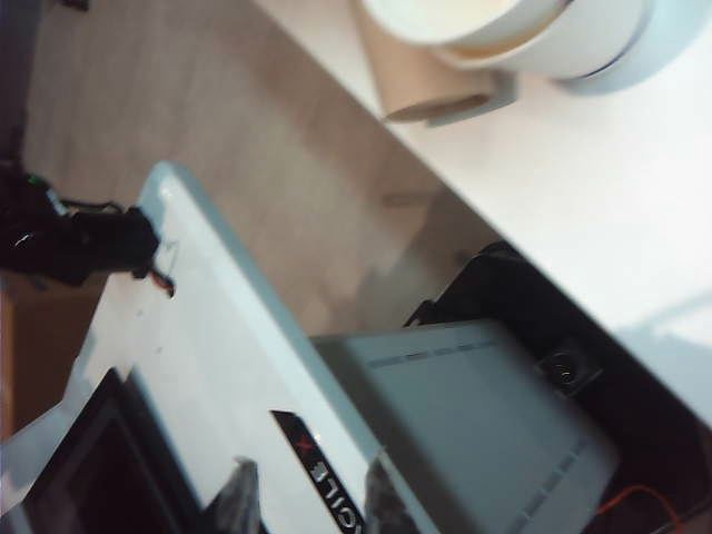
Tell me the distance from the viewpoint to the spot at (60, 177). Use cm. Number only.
265.1
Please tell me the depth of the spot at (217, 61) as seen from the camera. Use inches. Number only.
66.1
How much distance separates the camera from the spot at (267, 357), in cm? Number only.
40.1
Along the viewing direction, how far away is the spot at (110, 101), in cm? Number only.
221.5
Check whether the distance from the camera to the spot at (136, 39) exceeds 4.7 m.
Nope
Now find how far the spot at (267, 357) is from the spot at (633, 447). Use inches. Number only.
27.6
